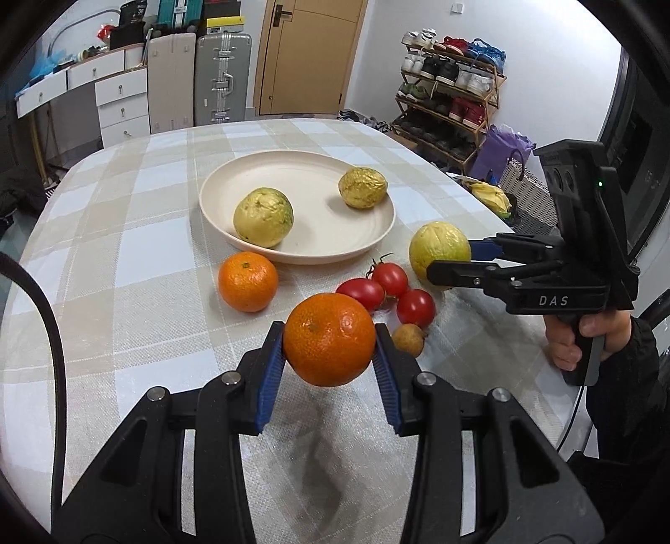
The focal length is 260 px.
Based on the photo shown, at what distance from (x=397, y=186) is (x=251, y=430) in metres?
0.35

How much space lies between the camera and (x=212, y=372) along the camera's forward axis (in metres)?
0.13

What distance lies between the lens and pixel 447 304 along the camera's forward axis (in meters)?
0.21

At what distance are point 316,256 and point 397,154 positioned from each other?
378 millimetres

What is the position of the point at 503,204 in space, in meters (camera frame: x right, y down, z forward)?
(0.599, -0.198, 0.720)

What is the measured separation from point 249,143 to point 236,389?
0.40 meters

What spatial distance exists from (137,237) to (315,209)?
7.28 inches

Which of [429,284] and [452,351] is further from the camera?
[429,284]

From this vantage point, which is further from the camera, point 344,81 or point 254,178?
point 344,81

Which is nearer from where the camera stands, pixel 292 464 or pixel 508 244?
pixel 292 464

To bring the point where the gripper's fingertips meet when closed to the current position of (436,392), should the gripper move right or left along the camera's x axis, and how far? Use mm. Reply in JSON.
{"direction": "right", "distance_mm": 35}

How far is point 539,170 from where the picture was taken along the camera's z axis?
1042 millimetres

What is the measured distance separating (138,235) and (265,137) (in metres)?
0.29

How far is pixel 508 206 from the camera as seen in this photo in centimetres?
74.5

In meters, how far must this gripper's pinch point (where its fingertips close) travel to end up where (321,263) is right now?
0.07

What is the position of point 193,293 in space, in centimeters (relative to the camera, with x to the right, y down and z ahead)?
(-10.0, 2.3, 17.1)

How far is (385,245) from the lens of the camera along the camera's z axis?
9.88 inches

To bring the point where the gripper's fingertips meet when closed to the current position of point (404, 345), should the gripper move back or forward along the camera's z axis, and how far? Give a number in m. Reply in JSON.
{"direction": "forward", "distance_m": 0.022}

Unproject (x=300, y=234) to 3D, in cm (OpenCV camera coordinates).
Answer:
(-2.5, -2.5, 23.3)

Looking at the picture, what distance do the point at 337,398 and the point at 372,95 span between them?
7.942 feet

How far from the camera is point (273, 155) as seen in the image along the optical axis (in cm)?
30.3

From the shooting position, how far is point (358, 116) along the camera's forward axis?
6.745 feet

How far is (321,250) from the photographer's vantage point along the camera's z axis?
225 mm

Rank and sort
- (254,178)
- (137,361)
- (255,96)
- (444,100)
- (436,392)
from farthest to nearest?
(255,96)
(444,100)
(254,178)
(137,361)
(436,392)

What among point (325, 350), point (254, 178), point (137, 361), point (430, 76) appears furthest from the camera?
point (430, 76)

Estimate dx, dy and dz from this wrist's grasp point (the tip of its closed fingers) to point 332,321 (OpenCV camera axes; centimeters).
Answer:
(0.2, -1.2, -3.3)

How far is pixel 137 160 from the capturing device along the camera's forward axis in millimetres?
299
